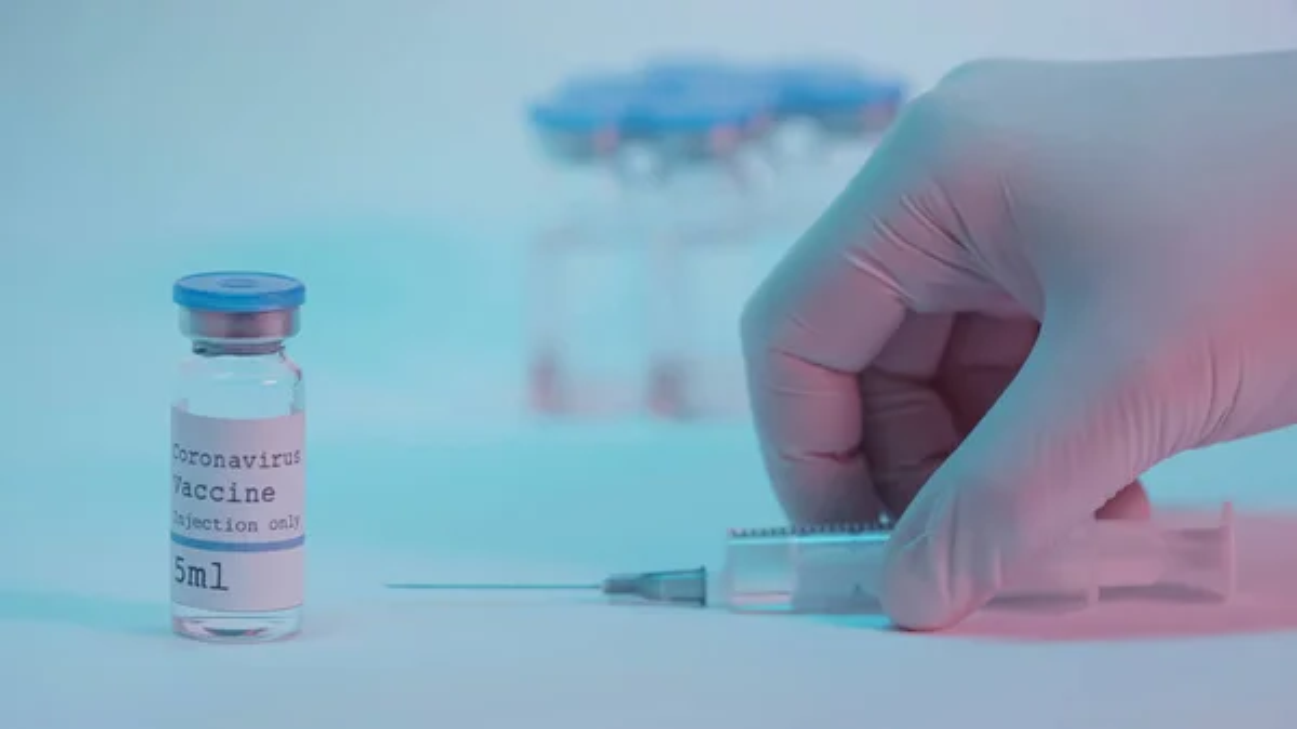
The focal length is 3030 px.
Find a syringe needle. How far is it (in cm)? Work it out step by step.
Position in the image: (487, 587)
Endpoints: (388, 585), (602, 587)
Size in the image = √((602 - 388)² + (587 - 585)²) = 214 px
Real size ≈ 2.8 cm
Depth = focal length × real size / size in the image = 3030 × 2.8 / 214 = 39.6 cm
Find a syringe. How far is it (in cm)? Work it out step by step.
Position in the image: (863, 550)
Endpoints: (409, 589), (1233, 550)
Size in the image = √((1233 - 409)² + (589 - 550)²) = 825 px
Real size ≈ 10.6 cm
Depth = focal length × real size / size in the image = 3030 × 10.6 / 825 = 38.9 cm
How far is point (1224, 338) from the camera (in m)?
0.37
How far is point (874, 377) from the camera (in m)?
0.42
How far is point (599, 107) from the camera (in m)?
0.55
